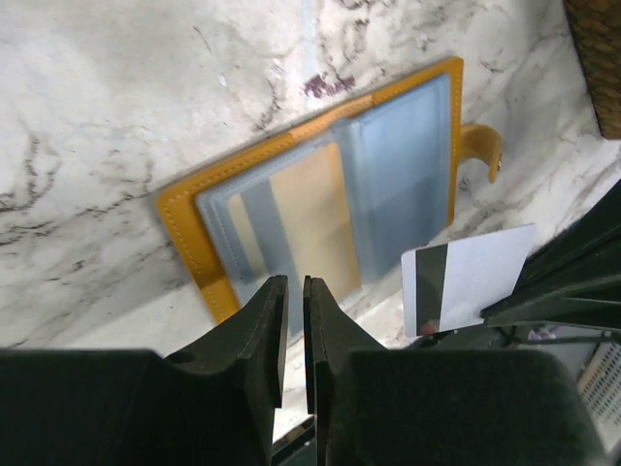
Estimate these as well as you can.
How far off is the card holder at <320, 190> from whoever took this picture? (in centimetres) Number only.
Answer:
16.2
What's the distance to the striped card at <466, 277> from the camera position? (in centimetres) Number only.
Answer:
16.8
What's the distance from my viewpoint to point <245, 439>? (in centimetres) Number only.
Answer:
6.9
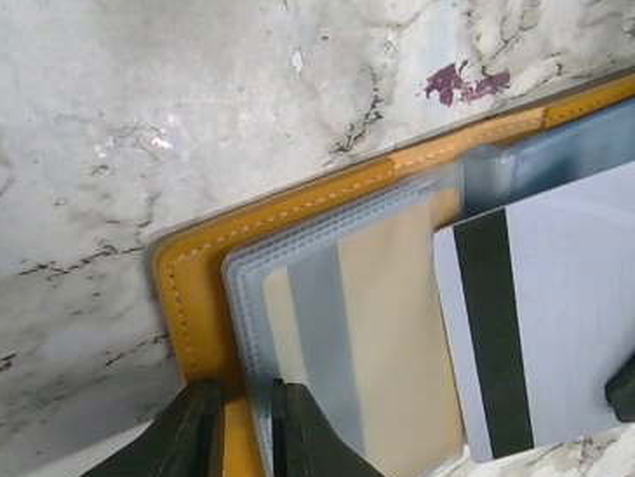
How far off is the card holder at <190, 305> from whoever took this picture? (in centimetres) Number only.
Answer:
13.7
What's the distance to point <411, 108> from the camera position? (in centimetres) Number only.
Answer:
15.5
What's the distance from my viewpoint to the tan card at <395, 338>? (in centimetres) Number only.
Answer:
16.7
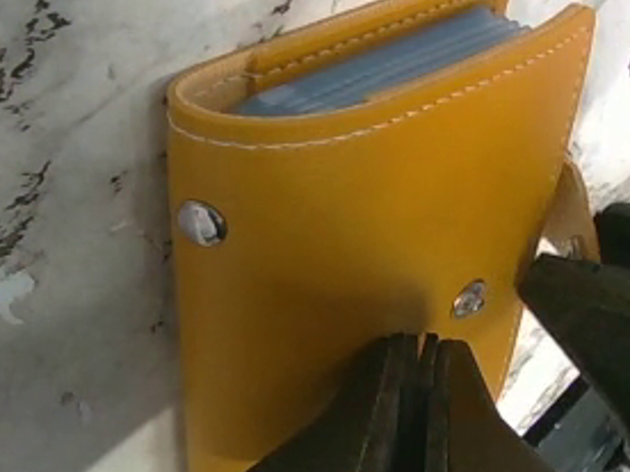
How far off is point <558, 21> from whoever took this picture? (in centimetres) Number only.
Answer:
13.7
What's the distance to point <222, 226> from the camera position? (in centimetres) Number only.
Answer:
11.6
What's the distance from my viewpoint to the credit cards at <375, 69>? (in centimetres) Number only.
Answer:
12.9
